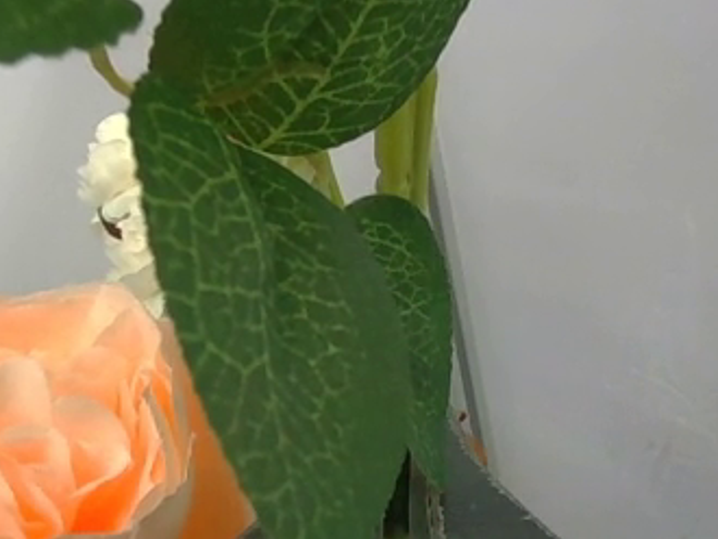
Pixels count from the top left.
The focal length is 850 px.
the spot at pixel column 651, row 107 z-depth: 17 inches
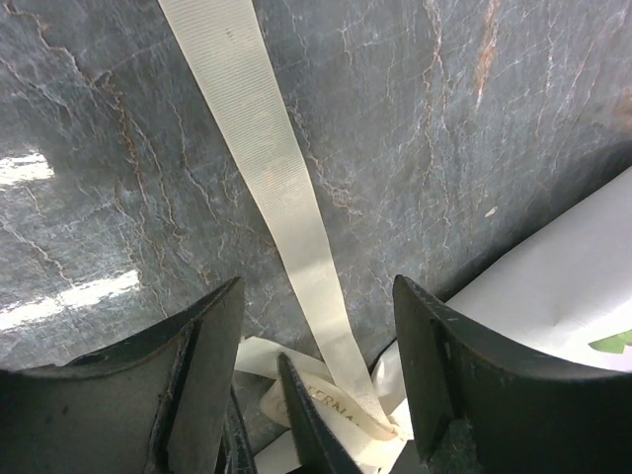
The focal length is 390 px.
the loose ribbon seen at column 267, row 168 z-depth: 6 inches
